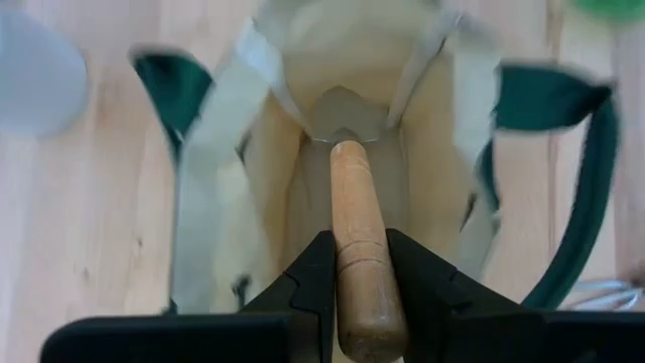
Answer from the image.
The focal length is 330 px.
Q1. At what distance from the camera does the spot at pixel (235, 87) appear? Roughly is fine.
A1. About 13 cm

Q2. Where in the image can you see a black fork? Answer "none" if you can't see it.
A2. none

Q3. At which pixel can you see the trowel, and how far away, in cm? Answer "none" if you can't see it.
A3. (355, 202), 10 cm

